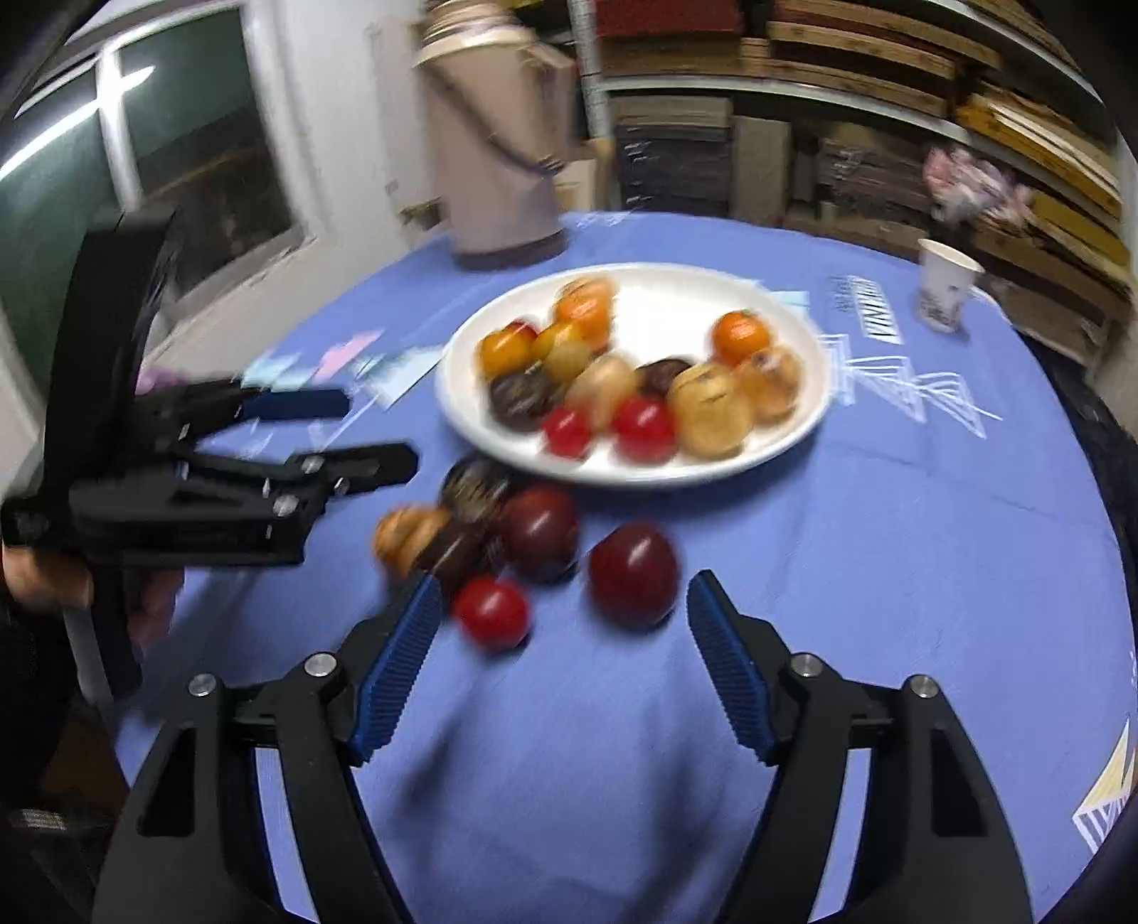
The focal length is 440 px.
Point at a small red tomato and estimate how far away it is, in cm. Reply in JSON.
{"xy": [491, 610], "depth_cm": 16.2}
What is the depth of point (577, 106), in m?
1.093
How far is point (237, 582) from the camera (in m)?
0.212
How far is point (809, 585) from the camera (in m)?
0.173
